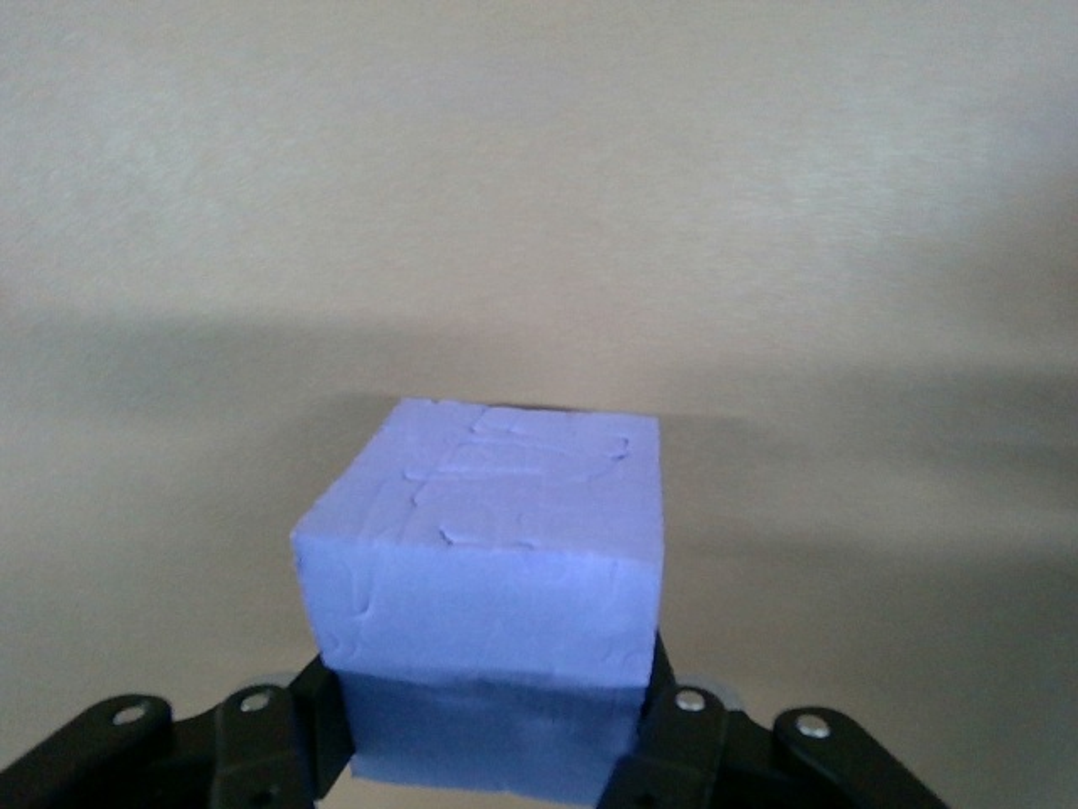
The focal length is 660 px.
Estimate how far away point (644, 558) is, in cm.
10.6
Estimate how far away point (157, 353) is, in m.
0.197
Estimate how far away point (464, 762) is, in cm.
12.3
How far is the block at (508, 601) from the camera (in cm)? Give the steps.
True size ≈ 6.0 cm
Opposite edges: (299, 586), (657, 613)
Size in the image = sqrt((657 - 299)^2 + (613 - 586)^2) = 359 px
Distance from the camera = focal length * true size / size in the image = 660 * 6.0 / 359 = 11.0 cm
